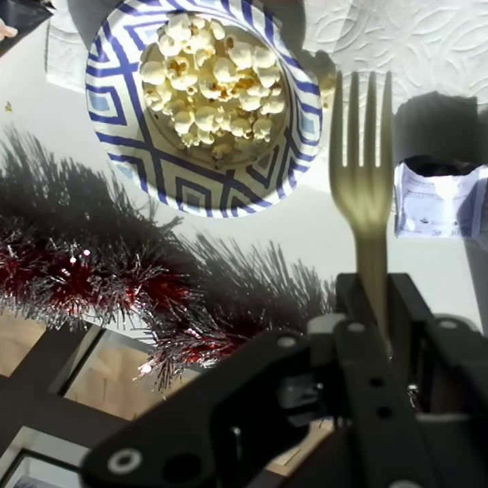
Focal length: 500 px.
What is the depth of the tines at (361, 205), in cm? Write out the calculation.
Actual span ≈ 2.1 cm
Edges: (335, 205), (390, 205)
Span in the image = 390 - 335 = 55 px
Distance = focal length * actual span / span in the image = 500 * 2.1 / 55 = 19.1 cm
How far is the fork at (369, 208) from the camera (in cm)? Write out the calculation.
Actual span ≈ 2.1 cm
Edges: (337, 208), (390, 208)
Span in the image = 390 - 337 = 53 px
Distance = focal length * actual span / span in the image = 500 * 2.1 / 53 = 19.8 cm
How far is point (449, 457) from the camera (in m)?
0.09
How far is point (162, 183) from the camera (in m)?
0.35
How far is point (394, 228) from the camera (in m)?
0.38
